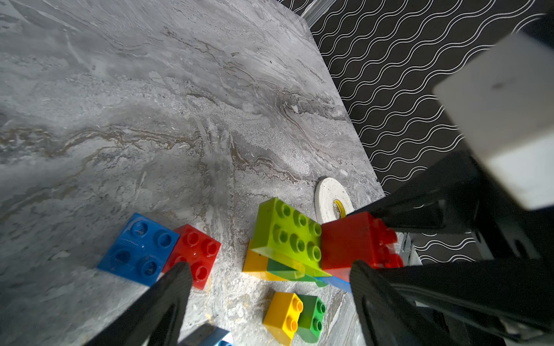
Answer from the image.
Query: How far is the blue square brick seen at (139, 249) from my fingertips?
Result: Around 3.3in, I'd say.
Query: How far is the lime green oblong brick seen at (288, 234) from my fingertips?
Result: Around 1.4in, I'd say.
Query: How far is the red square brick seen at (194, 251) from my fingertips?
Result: Around 2.8in, I'd say.
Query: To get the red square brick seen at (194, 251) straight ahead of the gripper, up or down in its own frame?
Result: The gripper should go down.
